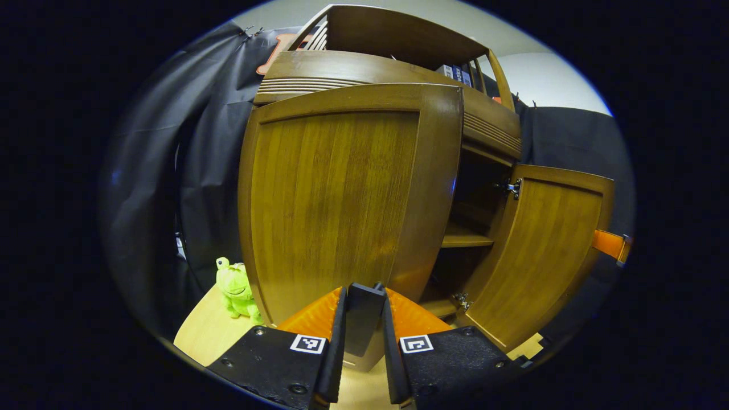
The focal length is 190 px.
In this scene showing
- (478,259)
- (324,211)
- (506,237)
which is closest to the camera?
(324,211)

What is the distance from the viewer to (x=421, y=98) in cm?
11.0

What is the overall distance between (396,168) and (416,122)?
0.04 metres

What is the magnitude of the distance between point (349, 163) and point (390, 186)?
42 millimetres

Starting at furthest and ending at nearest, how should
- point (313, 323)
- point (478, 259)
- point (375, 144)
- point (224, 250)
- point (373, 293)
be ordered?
point (224, 250), point (478, 259), point (375, 144), point (373, 293), point (313, 323)

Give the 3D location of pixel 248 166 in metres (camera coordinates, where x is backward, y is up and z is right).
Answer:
(-0.207, 0.063, -0.160)

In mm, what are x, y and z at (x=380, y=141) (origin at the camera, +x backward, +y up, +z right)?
(-138, 60, 12)

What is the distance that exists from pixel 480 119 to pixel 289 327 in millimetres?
407

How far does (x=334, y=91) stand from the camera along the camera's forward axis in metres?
0.14

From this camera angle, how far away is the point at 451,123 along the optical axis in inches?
4.39

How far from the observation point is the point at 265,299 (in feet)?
0.87

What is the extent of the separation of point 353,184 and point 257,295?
1.015ft

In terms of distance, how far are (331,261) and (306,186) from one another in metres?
0.09

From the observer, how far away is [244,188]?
21.7 cm

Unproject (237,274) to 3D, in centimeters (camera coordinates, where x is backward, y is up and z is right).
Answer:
(-34.8, -19.3, -32.2)

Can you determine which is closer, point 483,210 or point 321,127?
point 321,127

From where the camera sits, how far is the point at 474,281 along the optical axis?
391 millimetres

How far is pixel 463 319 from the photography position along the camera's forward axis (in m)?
0.37

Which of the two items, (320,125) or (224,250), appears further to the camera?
(224,250)

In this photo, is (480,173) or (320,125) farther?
(480,173)

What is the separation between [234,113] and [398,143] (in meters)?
0.68

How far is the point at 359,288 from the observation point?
117 mm

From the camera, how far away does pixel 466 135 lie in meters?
0.25
